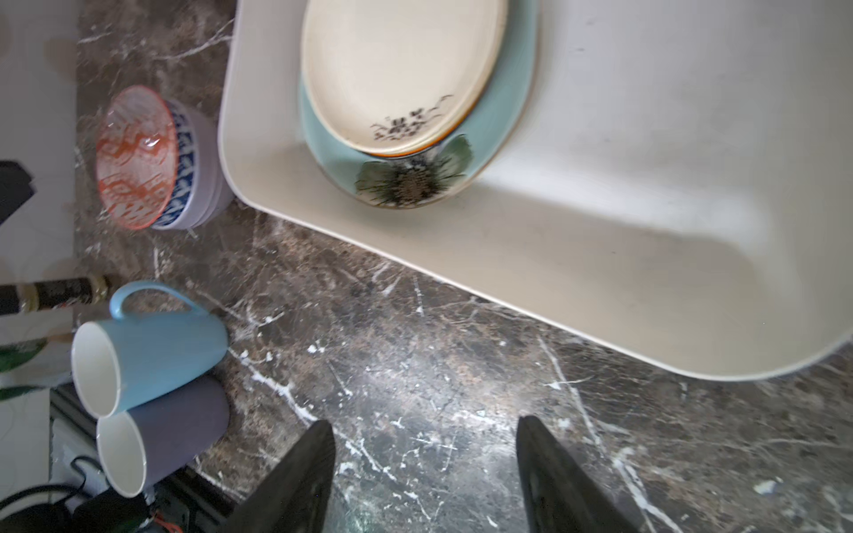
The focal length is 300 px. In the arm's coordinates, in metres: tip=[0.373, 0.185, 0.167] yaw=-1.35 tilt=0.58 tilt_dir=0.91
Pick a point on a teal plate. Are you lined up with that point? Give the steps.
Teal plate: at (407, 182)
Going straight down, the gripper lands at: (498, 326)
Offset right in the image ≈ -0.070 m
Offset up in the image ≈ 0.108 m
Image right, in the arm's axes = (cos(yaw), sin(yaw)) = (cos(-1.35), sin(-1.35)) = (0.219, -0.976)
Image up, in the arm's axes = (-sin(yaw), cos(yaw)) = (0.976, 0.219)
Move = offset right × image right + offset up × image up = -0.070 × (0.219, -0.976) + 0.108 × (0.976, 0.219) = (0.090, 0.092) m
Target = tip + move = (0.373, 0.185) + (0.090, 0.092) = (0.463, 0.277) m
Length of the move = √(0.090² + 0.092²) = 0.129 m
Lined up (within 0.02 m)? 0.129 ≥ 0.02, so no
